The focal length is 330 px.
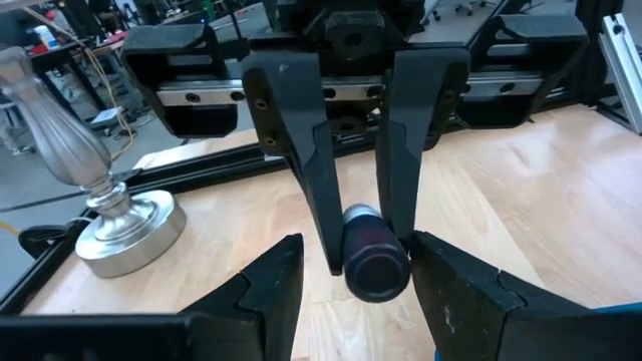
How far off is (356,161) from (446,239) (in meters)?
0.18

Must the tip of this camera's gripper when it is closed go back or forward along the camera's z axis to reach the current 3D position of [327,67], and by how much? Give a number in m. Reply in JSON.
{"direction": "forward", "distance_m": 0.027}

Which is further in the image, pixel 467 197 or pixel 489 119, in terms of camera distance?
pixel 467 197

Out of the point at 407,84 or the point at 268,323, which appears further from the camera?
the point at 407,84

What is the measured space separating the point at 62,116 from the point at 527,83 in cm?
39.8

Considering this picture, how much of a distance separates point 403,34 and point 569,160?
1.008 ft

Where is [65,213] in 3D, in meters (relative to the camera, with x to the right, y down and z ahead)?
(-1.932, 0.219, 2.406)

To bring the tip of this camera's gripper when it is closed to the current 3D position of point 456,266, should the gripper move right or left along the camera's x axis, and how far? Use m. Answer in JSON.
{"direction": "right", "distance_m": 0.021}

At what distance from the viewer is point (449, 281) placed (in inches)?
3.06

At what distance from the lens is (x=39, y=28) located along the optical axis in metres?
3.19

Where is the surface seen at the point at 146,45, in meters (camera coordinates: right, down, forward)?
(-0.064, -0.050, 0.117)

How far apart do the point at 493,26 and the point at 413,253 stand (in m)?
0.10

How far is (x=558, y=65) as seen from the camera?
136 millimetres

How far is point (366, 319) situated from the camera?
0.849 ft

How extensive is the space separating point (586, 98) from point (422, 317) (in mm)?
376

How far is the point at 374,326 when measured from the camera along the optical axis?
0.829 feet

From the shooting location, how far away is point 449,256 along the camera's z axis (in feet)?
0.27

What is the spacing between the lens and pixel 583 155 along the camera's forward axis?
34.0cm

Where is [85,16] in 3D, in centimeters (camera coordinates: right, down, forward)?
(-243.4, -171.3, 328.6)

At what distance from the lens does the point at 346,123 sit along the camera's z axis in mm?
167

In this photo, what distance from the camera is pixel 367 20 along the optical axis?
0.12 meters

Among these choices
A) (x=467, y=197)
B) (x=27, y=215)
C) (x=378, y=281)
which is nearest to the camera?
(x=378, y=281)

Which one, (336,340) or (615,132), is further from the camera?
(615,132)

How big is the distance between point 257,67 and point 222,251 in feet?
0.97

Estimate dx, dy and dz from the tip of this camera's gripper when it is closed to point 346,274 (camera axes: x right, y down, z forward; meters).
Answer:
(-0.004, 0.006, -0.018)

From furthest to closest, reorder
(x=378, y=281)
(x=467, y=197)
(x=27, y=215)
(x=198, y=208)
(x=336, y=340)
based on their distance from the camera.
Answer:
(x=27, y=215)
(x=198, y=208)
(x=467, y=197)
(x=336, y=340)
(x=378, y=281)

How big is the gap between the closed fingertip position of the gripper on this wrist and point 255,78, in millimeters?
68
